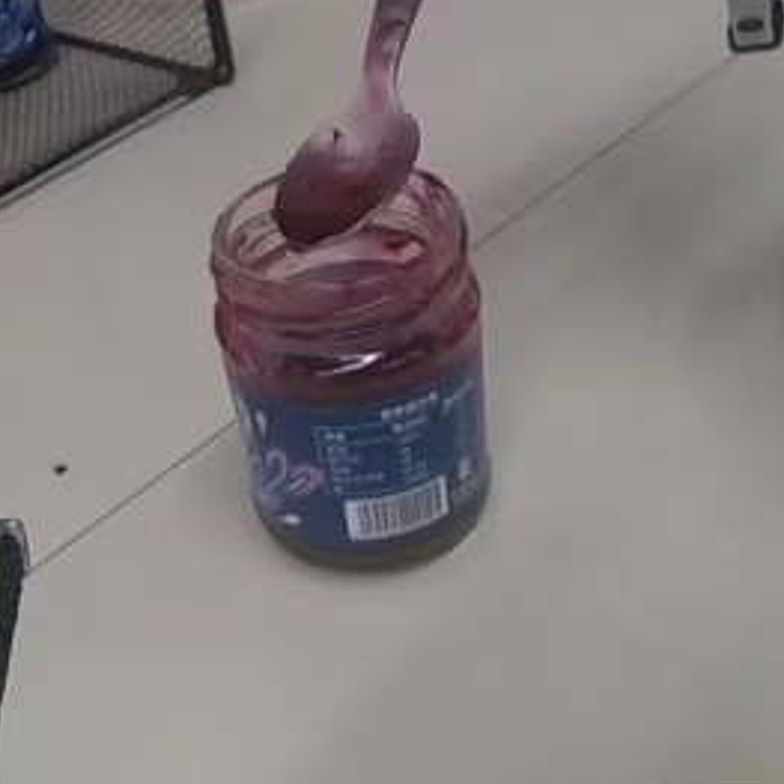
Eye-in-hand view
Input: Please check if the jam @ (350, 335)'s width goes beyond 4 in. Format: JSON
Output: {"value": false}
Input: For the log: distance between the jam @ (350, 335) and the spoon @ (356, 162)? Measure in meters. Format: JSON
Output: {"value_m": 0.035}
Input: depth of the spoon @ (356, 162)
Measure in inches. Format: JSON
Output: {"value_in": 9.3}
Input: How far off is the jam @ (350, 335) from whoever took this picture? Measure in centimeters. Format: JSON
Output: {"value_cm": 23.5}
